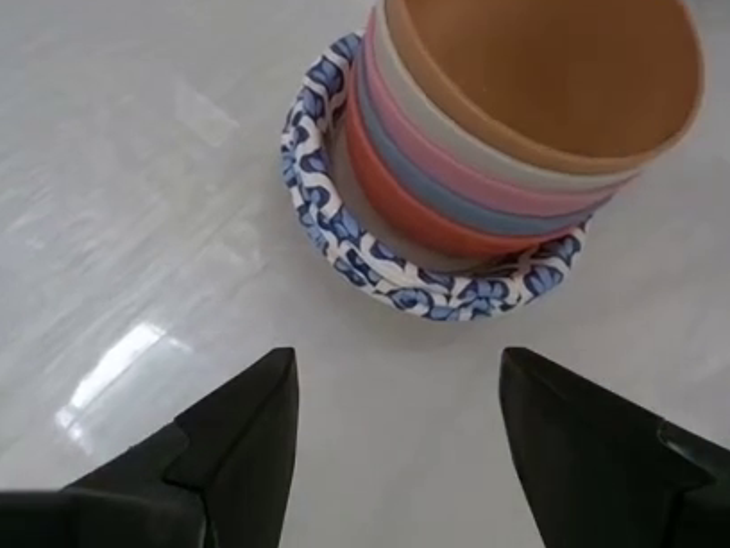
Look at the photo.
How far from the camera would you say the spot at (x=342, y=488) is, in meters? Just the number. 0.313
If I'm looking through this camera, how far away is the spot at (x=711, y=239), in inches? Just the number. 18.3
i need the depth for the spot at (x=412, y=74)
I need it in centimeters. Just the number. 22.4
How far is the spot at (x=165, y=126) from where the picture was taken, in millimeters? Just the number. 354
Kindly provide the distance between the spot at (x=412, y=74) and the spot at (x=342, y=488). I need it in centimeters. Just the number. 21.4
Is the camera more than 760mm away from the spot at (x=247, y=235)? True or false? false
